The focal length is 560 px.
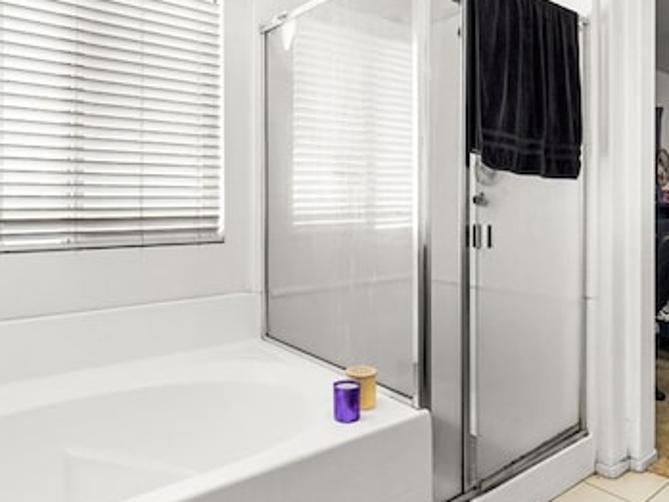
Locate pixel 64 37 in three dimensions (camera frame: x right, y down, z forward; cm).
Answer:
(-99, -79, 204)

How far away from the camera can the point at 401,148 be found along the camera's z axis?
6.10 ft

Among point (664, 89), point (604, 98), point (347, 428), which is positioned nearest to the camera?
point (347, 428)

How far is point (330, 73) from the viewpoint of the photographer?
7.02 feet

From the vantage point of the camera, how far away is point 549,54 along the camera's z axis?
2.09m

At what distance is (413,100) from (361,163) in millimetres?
336

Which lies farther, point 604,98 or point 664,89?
point 664,89

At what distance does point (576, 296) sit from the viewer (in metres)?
2.38

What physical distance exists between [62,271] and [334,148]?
1.10 meters

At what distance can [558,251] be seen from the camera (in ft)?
7.61

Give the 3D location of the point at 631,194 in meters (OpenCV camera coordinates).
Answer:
(1.25, -0.24, 2.32)

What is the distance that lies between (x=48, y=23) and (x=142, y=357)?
1.30m

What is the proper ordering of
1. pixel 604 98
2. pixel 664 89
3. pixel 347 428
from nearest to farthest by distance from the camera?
pixel 347 428, pixel 604 98, pixel 664 89

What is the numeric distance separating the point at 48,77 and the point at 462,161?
1502mm

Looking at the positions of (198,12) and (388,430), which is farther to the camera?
(198,12)

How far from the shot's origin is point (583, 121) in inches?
91.5

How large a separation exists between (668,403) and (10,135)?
11.7 feet

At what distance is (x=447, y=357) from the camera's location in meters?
1.93

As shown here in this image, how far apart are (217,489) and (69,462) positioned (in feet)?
2.75

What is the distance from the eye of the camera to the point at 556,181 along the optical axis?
2.27m

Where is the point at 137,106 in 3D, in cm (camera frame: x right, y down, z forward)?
(-78, -58, 223)

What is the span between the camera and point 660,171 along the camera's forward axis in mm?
5363

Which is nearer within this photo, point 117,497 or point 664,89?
point 117,497
